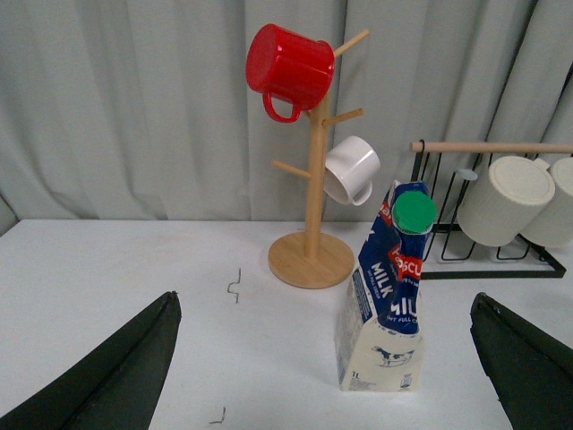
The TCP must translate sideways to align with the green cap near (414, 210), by 8.5 centimeters to the right.
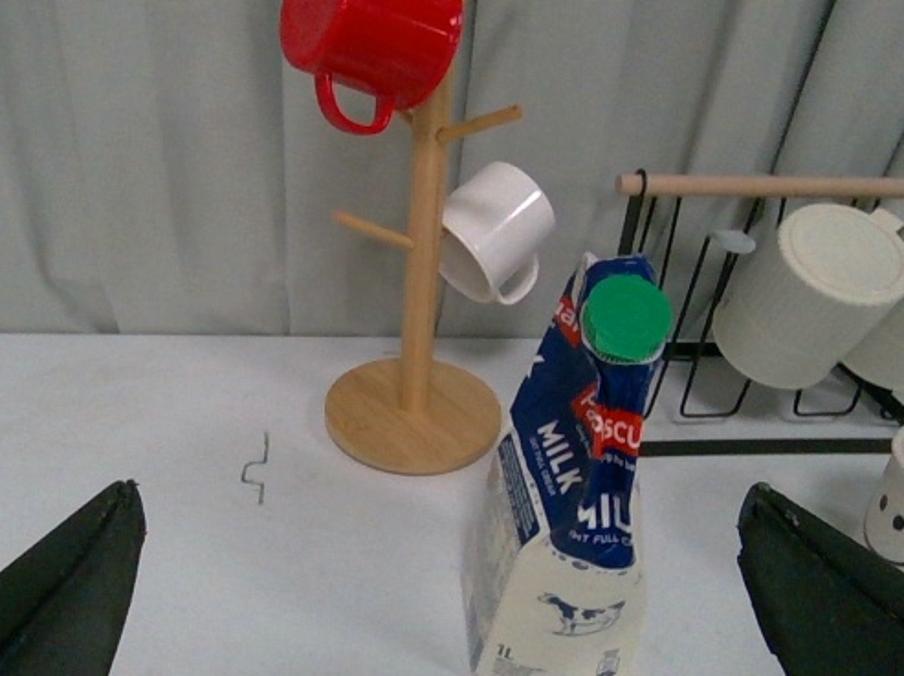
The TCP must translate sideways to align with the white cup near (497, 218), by 7.7 centimeters to the right.
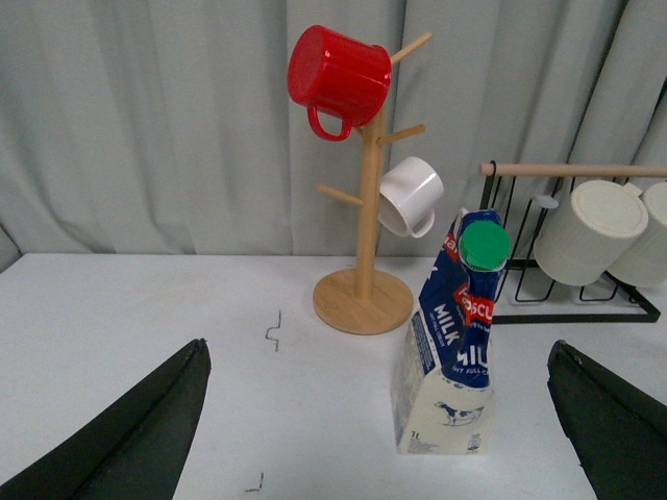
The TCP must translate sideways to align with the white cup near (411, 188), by 7.7 centimeters to the right.
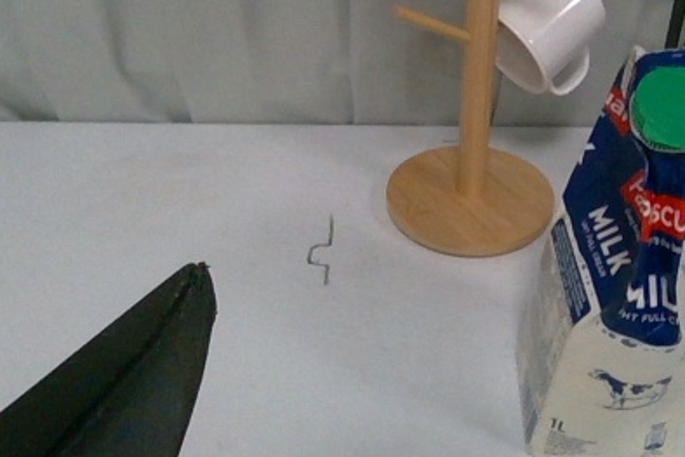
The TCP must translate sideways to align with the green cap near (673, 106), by 8.5 centimeters to the right.
